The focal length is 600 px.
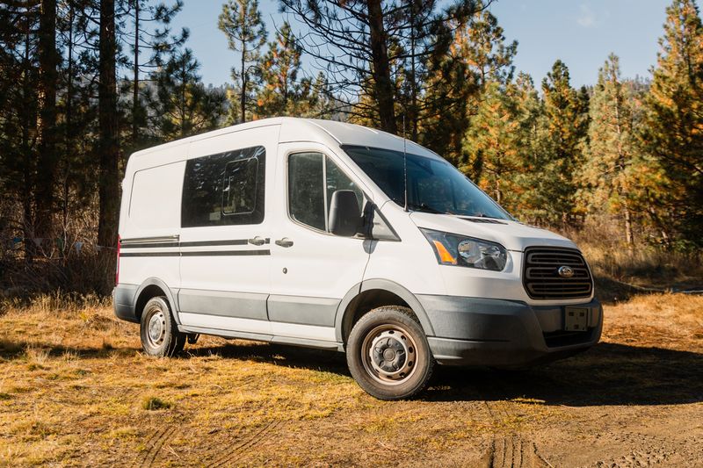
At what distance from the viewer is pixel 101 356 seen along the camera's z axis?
7.19 meters

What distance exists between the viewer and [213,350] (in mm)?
7758

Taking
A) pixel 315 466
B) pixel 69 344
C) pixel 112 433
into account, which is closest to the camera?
pixel 315 466

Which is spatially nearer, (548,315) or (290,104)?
(548,315)

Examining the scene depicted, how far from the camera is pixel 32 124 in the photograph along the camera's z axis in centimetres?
1406

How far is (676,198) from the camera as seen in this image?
17.0 metres

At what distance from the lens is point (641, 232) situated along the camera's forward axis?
24.6 m

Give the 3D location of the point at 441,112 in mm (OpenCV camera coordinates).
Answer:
(1955, -2632, 12922)

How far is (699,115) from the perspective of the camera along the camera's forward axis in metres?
16.6

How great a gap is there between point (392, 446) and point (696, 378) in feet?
11.8

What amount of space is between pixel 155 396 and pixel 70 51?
503 inches

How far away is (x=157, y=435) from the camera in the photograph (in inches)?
160

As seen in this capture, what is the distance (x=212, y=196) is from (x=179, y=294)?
121 centimetres

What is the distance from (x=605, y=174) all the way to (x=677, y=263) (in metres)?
17.2

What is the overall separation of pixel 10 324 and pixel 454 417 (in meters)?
7.78

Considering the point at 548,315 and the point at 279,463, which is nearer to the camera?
the point at 279,463

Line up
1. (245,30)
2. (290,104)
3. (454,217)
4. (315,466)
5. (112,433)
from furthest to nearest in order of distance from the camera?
(245,30) → (290,104) → (454,217) → (112,433) → (315,466)

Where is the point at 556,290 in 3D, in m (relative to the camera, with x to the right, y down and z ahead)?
(1.65, 0.45, 4.78)

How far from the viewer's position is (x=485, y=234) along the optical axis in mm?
4609

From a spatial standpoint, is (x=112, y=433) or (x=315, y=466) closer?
(x=315, y=466)

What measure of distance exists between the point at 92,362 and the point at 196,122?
11.6 m

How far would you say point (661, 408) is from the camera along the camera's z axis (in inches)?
179

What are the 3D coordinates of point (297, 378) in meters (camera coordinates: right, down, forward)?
(-0.54, 1.43, 5.91)
